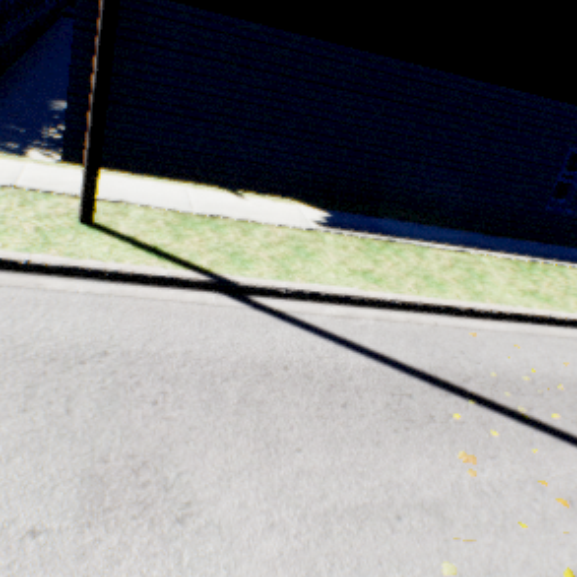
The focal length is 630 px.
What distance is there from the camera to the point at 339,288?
746 centimetres

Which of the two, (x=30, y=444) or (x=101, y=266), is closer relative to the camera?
(x=30, y=444)

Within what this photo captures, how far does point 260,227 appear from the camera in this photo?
879 cm

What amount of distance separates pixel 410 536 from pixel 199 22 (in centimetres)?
1028

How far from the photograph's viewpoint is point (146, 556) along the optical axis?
142 inches

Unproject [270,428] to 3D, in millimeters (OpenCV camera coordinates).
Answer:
(-125, 1082, 4901)

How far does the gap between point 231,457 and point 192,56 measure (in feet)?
30.8

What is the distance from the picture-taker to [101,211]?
7.95m

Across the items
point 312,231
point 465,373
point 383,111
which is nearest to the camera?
point 465,373

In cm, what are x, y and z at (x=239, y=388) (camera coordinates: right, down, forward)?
(-40, 84, 530)

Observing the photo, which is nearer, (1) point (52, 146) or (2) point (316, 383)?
(2) point (316, 383)

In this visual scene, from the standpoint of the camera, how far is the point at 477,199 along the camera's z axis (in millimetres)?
14771

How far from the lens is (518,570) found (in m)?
4.09

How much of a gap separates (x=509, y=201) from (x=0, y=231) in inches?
466

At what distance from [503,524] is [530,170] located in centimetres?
1202

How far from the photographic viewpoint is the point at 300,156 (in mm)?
13295

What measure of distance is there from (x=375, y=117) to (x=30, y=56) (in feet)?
52.2

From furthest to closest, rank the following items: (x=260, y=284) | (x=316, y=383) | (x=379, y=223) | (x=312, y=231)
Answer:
(x=379, y=223) → (x=312, y=231) → (x=260, y=284) → (x=316, y=383)

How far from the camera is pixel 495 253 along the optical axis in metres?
10.4

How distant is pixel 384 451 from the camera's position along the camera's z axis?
4941 mm

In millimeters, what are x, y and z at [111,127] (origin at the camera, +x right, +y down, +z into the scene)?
(-3349, -3081, 12189)

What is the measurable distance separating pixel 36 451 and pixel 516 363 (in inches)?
199
